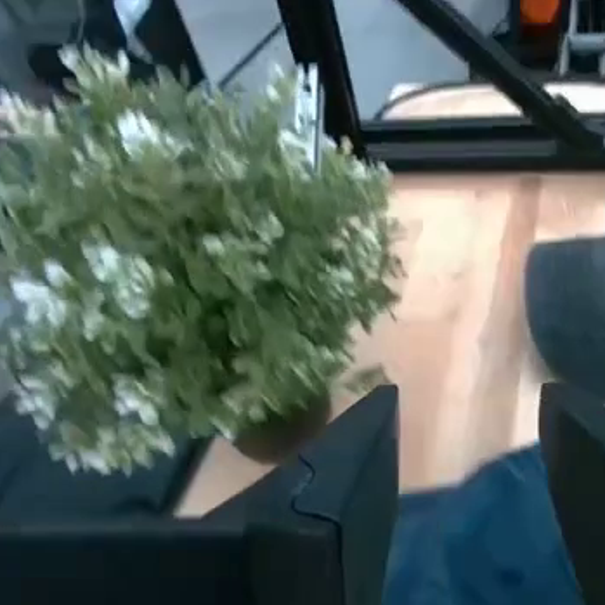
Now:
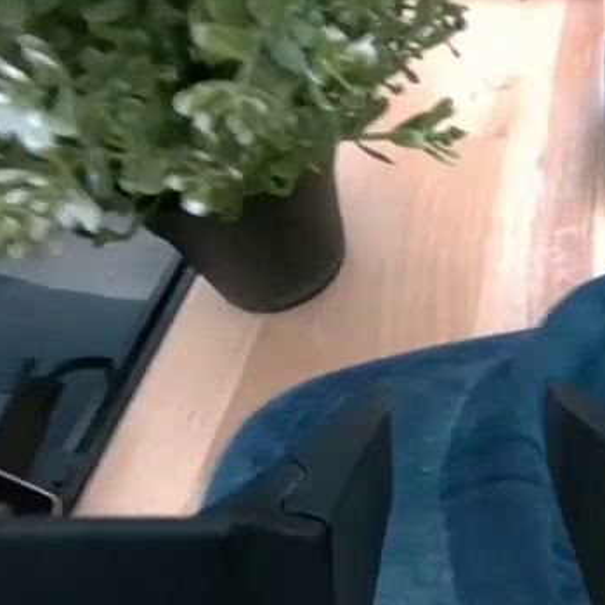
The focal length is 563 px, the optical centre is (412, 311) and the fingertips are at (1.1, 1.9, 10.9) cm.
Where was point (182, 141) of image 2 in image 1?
[223, 393]
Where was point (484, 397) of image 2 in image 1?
[415, 545]
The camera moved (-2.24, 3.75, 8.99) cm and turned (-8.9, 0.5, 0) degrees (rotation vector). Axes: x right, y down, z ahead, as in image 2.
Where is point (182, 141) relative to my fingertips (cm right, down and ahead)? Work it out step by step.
In image 1: (223, 393)
Lens distortion: small
Without the rotation = (223, 393) rotated by (8.9, -0.5, 0) degrees = (220, 305)
Disparity in y = 305 - 141 = 164 px
Pixels from centre = 305 - 311 = -6 px
Depth = (focal length × move down - pixels from centre × move ahead) / disparity = (563 × 3.75 - (-6) × 8.99) / 164 = (2111.25 - (-53.94)) / 164 = 2165.19 / 164 = 13.2 cm
Right of the camera = (x - centre x) × depth / focal length = (182 - 412) × 13.2 / 563 = -5.4 cm
Down from the camera = (y - centre y) × depth / focal length = (141 - 311) × 13.2 / 563 = -4.0 cm
Offset = (right, down, depth) - fingertips = (-5.4, -4.0, 13.2) - (1.1, 1.9, 10.9) = (-6.5, -5.9, 2.3) cm
If I closed now, would that point be between the fingertips? no
